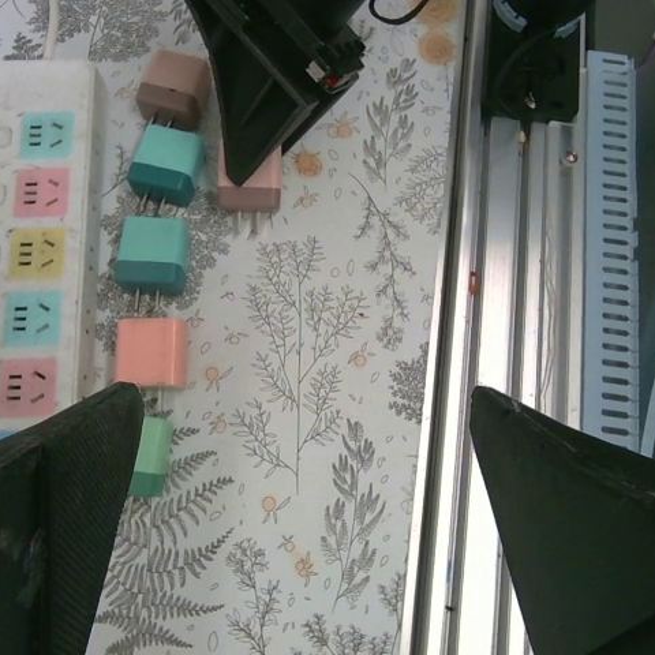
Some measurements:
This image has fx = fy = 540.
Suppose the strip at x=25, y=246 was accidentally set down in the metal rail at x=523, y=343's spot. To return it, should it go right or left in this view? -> left
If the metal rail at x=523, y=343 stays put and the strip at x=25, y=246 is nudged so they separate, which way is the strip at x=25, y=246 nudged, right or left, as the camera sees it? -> left
